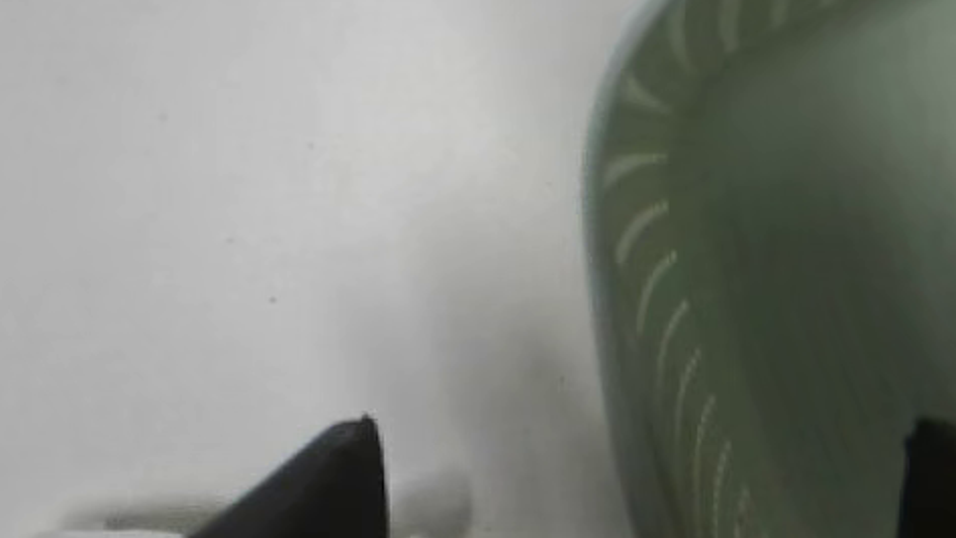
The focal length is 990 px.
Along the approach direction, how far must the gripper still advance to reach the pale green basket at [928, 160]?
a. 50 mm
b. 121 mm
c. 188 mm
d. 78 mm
d.
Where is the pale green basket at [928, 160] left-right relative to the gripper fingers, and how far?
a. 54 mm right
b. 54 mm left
a.
